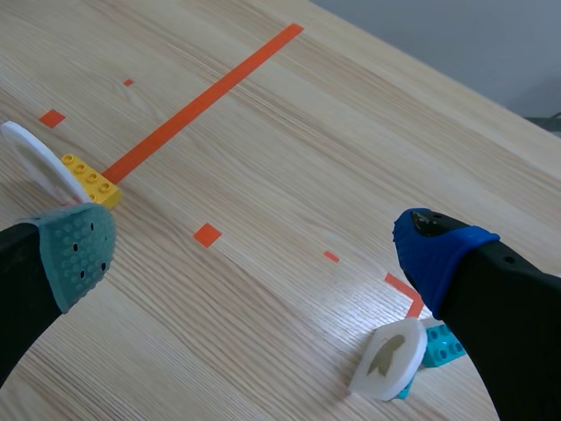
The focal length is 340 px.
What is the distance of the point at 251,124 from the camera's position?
391 millimetres

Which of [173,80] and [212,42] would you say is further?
[212,42]

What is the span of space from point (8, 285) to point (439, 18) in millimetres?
1291

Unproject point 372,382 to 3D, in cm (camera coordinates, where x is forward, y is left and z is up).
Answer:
(24.4, -6.2, -12.5)

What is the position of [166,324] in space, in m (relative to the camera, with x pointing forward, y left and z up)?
(0.284, 0.099, -0.097)

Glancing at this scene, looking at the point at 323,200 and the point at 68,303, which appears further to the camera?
the point at 323,200

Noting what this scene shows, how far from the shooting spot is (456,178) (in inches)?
15.54

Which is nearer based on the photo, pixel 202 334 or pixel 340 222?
pixel 202 334

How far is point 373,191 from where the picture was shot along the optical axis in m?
0.371

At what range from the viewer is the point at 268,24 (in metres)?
0.474

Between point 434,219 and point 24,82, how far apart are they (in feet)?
1.497

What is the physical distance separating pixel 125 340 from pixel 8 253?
0.761ft

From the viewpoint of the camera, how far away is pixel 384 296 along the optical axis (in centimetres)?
32.0

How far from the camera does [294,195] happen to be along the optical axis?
1.168 ft

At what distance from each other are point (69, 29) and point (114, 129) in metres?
0.172

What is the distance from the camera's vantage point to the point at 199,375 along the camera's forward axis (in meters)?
0.270

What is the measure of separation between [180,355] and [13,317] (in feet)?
0.723

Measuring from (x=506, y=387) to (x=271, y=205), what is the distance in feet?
0.932

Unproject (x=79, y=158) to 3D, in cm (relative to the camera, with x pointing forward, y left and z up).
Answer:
(34.1, 20.8, 5.0)

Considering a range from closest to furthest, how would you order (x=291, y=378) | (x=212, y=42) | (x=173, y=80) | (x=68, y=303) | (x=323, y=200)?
(x=68, y=303) → (x=291, y=378) → (x=323, y=200) → (x=173, y=80) → (x=212, y=42)

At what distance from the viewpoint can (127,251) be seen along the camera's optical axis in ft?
1.006

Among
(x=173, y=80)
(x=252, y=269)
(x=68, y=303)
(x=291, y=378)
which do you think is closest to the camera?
(x=68, y=303)

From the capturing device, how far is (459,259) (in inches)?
3.38
